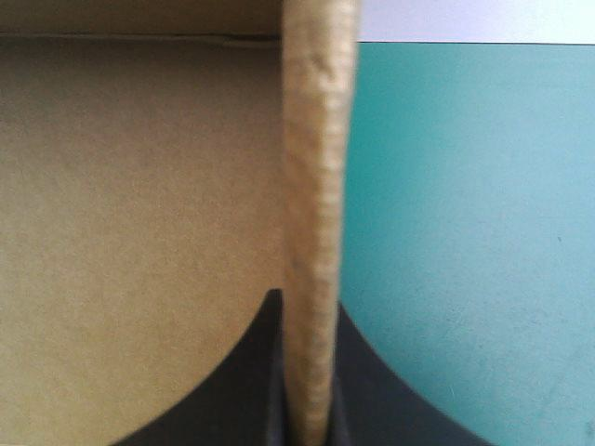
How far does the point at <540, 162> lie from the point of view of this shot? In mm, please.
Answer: roughly 431mm
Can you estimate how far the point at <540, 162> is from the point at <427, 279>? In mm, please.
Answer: roughly 153mm
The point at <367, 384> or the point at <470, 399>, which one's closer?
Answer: the point at <367, 384>
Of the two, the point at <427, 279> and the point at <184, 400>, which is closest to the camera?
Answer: the point at <184, 400>
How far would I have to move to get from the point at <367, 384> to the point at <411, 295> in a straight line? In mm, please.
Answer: roughly 360mm
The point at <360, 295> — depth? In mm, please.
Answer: roughly 435mm
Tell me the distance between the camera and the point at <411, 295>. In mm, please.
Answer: roughly 419mm
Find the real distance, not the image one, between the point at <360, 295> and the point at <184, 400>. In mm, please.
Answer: roughly 377mm
